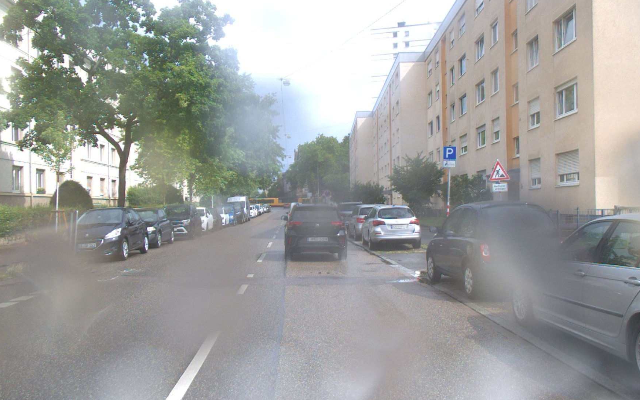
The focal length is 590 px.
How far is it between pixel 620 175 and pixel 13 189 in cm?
3430

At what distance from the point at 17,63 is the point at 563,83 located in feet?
95.6

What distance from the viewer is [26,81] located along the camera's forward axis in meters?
33.8

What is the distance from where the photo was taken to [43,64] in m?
33.5

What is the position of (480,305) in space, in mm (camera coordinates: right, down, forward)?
(2477, 1545, 9111)

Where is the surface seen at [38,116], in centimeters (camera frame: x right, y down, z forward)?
(-1399, -398, 2945)

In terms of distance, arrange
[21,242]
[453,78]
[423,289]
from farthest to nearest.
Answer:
[453,78]
[21,242]
[423,289]

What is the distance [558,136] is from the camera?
25637 millimetres

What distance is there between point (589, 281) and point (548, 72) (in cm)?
2307

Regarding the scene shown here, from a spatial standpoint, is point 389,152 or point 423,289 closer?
point 423,289

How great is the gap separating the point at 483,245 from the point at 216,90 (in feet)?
75.2

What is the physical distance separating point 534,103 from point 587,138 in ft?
21.9

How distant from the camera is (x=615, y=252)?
562cm

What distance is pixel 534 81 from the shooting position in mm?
28405

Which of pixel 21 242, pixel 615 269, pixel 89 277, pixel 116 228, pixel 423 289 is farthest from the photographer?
pixel 21 242

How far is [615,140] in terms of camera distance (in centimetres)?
2206

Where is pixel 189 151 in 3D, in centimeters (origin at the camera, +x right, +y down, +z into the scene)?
(-999, -357, 4542)

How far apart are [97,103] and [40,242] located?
8942 millimetres

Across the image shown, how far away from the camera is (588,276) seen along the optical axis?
5810mm

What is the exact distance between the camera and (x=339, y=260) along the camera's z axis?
1641cm

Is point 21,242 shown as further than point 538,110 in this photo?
No

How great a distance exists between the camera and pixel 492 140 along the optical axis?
118ft

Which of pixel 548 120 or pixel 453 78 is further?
pixel 453 78
